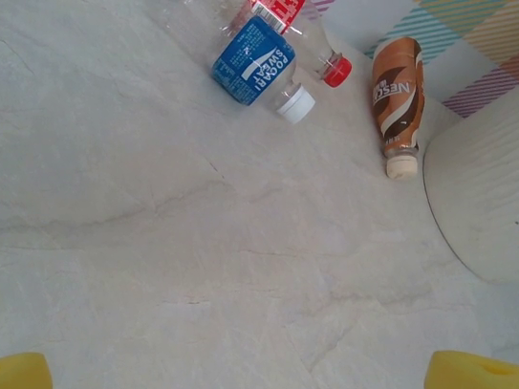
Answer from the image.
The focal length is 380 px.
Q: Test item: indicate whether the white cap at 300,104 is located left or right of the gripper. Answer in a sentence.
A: Relative to my fingers, the white cap at 300,104 is on my right.
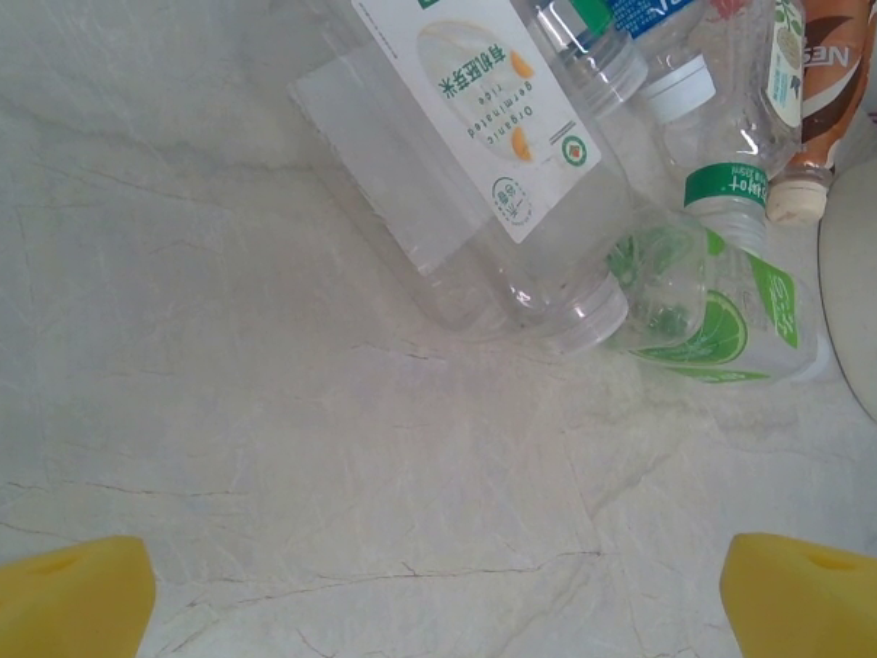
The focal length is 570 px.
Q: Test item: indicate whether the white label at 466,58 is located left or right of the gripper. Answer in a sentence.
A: Relative to my fingers, the white label at 466,58 is on my right.
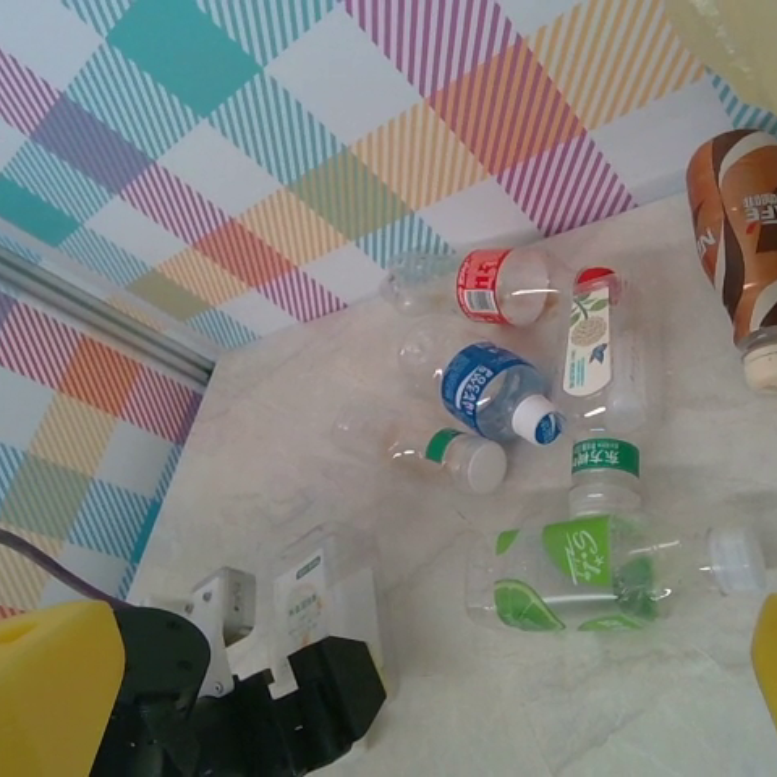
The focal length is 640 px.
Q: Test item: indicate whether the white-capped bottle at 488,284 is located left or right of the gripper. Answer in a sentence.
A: Relative to my fingers, the white-capped bottle at 488,284 is on my right.
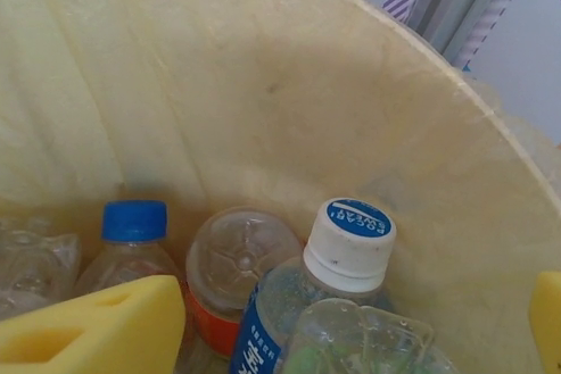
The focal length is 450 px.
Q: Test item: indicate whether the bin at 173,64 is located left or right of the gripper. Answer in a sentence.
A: Relative to my fingers, the bin at 173,64 is on my left.
